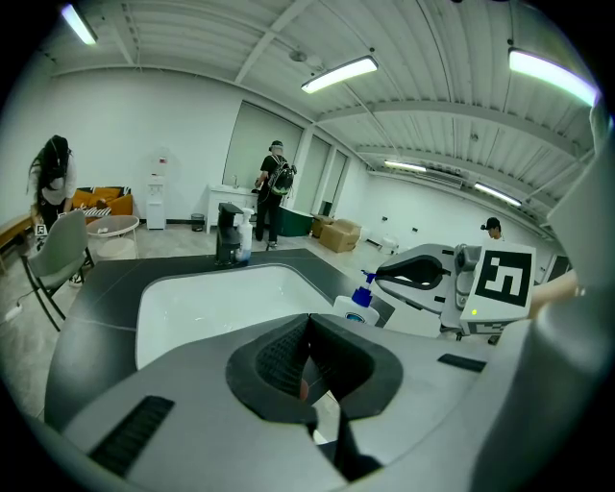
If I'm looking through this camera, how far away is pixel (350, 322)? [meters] 0.09 meters
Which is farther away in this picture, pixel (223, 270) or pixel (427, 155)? pixel (427, 155)
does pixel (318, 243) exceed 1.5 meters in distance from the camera yep
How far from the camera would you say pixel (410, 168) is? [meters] 3.51 meters
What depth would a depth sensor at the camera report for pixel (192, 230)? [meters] 2.21 meters
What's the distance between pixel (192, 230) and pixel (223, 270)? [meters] 2.59 meters
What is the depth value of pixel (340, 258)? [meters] 3.00 meters
